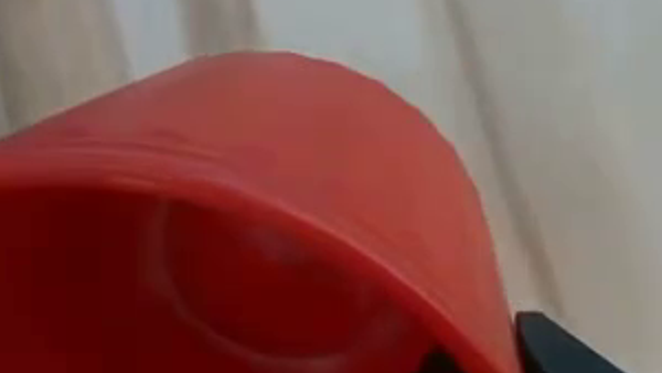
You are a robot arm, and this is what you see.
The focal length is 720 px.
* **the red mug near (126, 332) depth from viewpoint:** 143 mm
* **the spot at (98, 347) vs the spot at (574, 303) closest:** the spot at (98, 347)
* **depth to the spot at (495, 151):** 200 mm
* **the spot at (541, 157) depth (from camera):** 195 mm
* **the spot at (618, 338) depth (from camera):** 186 mm
